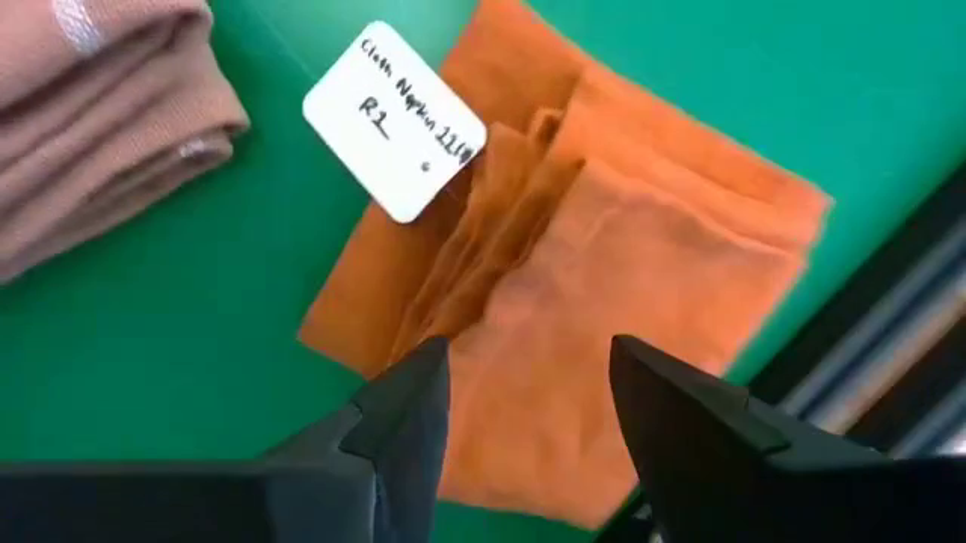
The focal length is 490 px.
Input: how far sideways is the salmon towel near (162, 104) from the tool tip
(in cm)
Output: 10.2 centimeters to the left.
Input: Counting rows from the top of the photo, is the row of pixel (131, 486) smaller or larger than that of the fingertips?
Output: Larger.
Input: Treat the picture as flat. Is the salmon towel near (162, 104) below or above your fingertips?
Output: Above.
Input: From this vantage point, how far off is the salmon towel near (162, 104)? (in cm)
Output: Roughly 13.3 centimeters.
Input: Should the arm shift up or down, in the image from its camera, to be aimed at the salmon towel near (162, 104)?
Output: Up.
